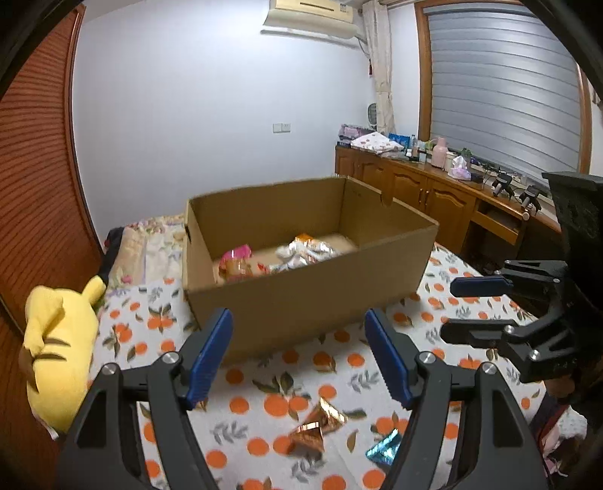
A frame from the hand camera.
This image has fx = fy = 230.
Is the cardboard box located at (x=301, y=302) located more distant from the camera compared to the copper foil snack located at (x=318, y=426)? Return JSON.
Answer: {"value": true}
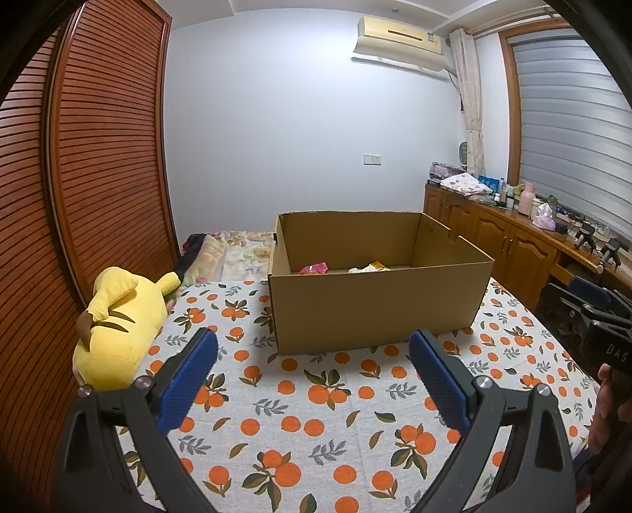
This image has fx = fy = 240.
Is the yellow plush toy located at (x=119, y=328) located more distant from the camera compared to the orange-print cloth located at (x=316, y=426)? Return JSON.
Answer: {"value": true}
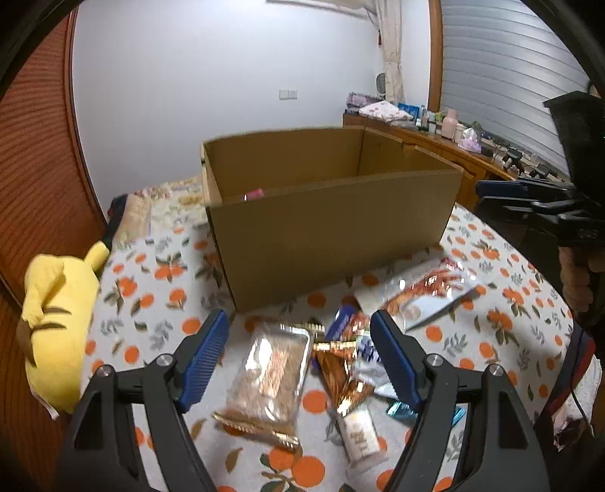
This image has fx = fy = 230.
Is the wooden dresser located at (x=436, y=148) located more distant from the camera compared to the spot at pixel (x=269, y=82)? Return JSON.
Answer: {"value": false}
